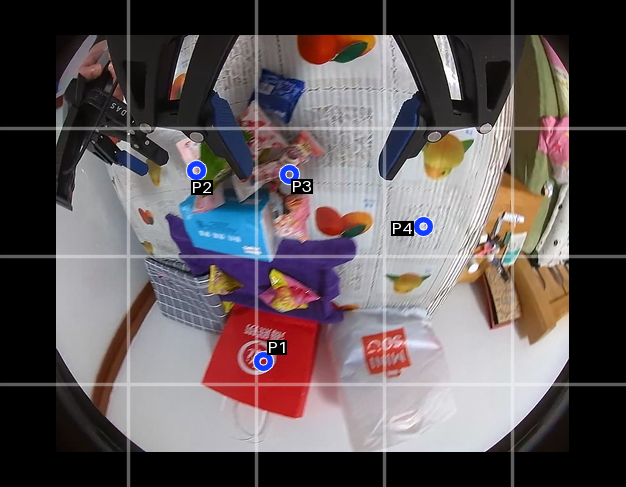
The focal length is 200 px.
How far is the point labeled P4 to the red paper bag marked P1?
about 40.0 centimeters
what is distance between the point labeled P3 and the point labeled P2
about 13.5 centimeters
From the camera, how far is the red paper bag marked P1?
about 33.9 centimeters
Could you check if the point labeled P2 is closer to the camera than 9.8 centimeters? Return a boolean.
false
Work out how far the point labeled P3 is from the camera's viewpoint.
about 25.3 centimeters
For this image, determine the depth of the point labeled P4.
about 25.9 centimeters
